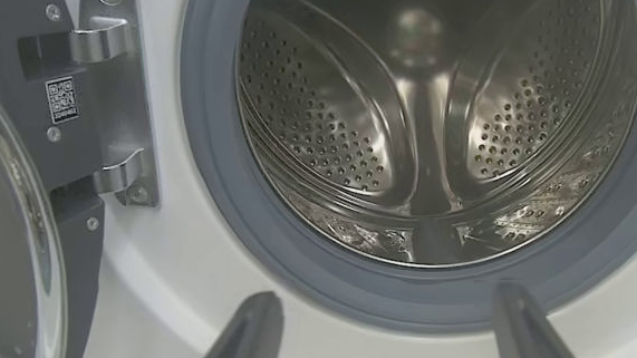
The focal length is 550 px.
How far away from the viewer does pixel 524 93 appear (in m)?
0.635

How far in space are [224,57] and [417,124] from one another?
1.321ft

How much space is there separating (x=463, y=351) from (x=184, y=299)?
22.0 centimetres

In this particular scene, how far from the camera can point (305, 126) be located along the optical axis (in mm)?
715

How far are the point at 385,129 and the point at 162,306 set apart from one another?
1.305 feet

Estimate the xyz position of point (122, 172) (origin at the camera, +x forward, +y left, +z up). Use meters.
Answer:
(0.356, 0.118, 0.002)

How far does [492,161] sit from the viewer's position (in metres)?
0.701

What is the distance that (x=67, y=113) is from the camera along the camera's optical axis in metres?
0.307

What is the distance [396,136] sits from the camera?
0.717 meters

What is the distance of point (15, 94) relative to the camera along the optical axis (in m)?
0.276

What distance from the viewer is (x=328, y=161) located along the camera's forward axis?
2.384 feet

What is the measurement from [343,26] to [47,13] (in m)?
0.429

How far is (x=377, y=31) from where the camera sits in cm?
67.1

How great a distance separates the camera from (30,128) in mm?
286

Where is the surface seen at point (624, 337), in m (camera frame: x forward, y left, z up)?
(0.402, -0.245, -0.127)

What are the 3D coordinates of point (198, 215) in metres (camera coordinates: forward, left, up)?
(0.392, 0.081, -0.027)
